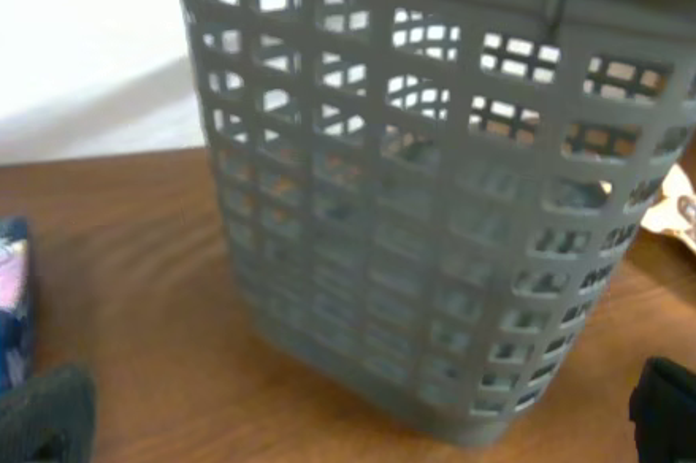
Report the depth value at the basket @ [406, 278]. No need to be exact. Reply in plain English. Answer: Looking through the camera, the basket @ [406, 278] is about 10 inches away.
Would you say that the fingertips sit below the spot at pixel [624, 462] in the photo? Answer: No.
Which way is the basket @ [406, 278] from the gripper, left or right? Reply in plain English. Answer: The basket @ [406, 278] lies to the gripper's right.
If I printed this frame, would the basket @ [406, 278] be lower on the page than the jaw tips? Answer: No.
